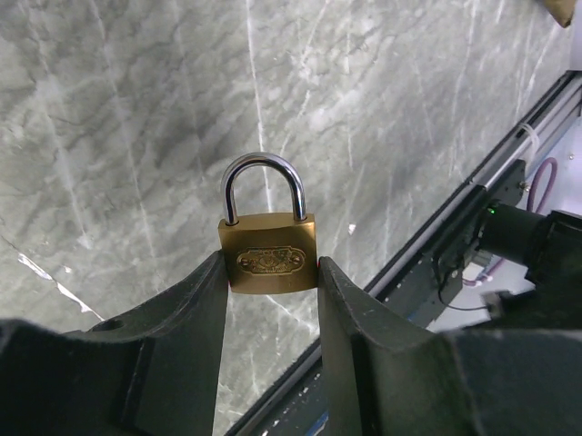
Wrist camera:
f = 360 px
is the brass padlock over 2cm wide

yes

Distance, the brass padlock near [269, 252] to the steel shackle near [253, 159]?

About 3.5cm.

